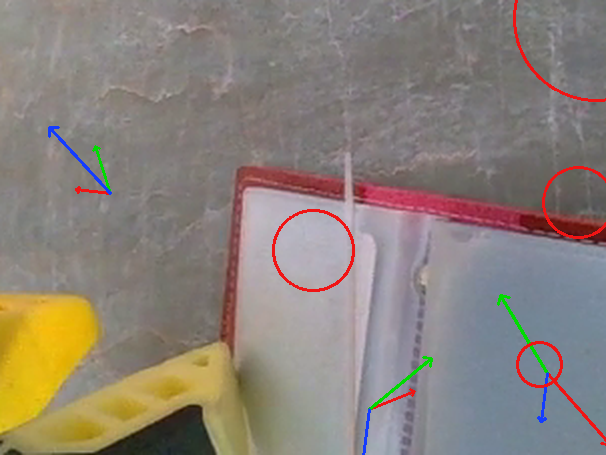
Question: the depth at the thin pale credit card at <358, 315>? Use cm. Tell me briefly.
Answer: Close to 16.5 centimetres.

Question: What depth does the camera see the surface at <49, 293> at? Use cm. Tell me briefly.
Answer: Depth: 34.5 centimetres.

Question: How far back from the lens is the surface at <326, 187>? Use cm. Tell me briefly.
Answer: Close to 18.0 centimetres.

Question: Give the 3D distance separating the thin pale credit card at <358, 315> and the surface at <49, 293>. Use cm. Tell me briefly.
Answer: Best guess: 21.6 centimetres.

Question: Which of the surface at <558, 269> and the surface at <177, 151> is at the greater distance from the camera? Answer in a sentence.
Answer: The surface at <177, 151> is the more distant one.

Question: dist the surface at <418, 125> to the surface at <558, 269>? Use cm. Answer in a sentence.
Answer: I'd say 4.8 centimetres.

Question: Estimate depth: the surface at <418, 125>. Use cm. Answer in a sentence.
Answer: I'd estimate 16.1 centimetres.

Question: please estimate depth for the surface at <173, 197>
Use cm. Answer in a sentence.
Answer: The surface at <173, 197> sits about 25.1 centimetres away.

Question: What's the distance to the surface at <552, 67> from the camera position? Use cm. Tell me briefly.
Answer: Somewhere near 13.4 centimetres.

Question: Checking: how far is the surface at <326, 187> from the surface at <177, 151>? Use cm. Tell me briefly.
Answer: Best guess: 8.4 centimetres.

